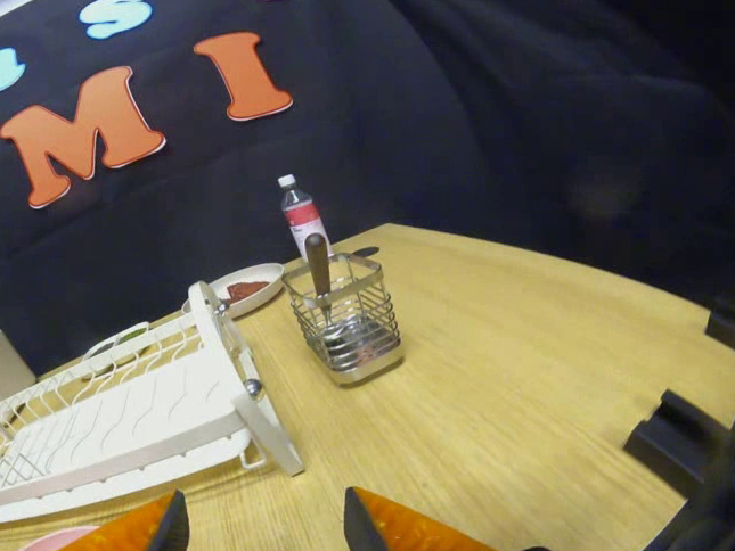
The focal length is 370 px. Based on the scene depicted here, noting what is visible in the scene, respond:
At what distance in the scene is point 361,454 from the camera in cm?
23.0

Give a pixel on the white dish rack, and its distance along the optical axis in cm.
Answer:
[111,420], 30.5 cm

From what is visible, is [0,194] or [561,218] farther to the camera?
[561,218]

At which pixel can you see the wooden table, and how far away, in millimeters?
[522, 376], 269 millimeters

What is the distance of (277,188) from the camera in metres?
0.792

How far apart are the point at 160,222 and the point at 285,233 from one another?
0.277 m

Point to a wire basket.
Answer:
(344, 318)

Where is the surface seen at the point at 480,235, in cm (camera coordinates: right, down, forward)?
(30.3, -13.0, 96.2)

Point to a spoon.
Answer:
(319,266)

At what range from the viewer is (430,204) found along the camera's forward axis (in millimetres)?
920

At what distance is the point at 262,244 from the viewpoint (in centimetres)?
80.1

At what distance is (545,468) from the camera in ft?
0.571

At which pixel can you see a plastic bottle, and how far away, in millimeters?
(301, 212), 631 millimeters

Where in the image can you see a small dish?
(246, 286)

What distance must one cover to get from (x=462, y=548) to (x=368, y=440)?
6.70 inches

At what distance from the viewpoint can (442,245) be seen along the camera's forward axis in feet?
2.313

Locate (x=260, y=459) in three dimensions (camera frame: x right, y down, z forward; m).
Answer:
(-0.073, 0.154, 0.234)

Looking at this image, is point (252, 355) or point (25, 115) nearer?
point (252, 355)

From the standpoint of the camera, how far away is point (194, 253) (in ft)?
2.444

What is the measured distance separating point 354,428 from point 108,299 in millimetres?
704

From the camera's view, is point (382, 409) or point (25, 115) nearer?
point (382, 409)

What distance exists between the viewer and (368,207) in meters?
0.882

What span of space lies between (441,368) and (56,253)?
0.807 m
